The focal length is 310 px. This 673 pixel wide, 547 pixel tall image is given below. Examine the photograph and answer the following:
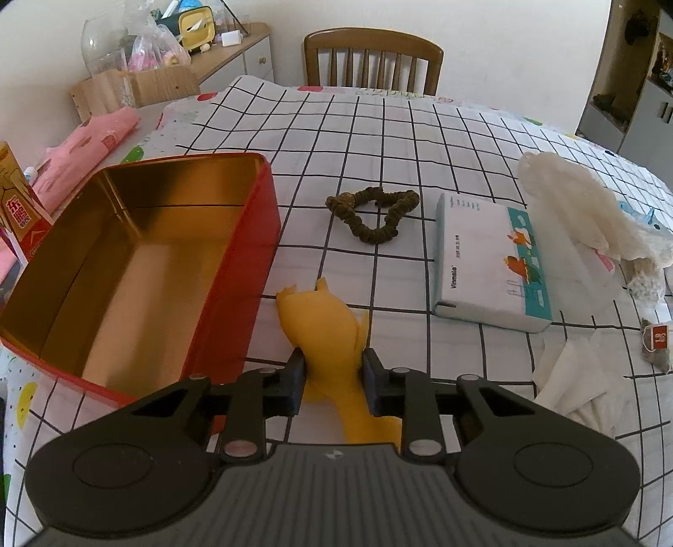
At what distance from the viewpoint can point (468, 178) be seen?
0.304m

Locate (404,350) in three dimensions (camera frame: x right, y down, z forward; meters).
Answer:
(0.044, 0.044, 0.191)

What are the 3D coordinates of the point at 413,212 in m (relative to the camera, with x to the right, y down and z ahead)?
(0.071, -0.060, 0.269)

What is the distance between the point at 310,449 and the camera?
0.060 metres

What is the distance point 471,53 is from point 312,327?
1.199 metres

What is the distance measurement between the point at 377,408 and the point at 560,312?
19.7cm

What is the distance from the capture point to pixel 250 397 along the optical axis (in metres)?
0.082

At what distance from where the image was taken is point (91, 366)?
18.2 centimetres

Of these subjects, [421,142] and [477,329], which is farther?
[421,142]

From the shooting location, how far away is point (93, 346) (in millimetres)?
191

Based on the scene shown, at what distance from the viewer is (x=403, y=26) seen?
805 millimetres

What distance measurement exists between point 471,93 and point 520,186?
95.8 cm

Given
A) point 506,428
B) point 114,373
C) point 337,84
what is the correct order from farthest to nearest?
point 337,84 > point 114,373 > point 506,428

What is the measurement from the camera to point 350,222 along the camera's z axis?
0.241m

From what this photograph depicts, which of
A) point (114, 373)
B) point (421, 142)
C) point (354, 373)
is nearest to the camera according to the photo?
point (354, 373)

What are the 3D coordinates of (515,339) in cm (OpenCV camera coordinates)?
(12.8, 4.2, 19.2)

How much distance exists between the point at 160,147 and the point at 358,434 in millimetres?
429

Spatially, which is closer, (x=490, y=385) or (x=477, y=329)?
(x=490, y=385)

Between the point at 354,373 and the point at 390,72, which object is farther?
the point at 390,72

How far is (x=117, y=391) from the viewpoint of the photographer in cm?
17.3

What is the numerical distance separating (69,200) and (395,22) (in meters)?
1.080

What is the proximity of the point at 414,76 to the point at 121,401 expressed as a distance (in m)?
1.101

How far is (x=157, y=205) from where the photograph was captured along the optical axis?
26.0cm
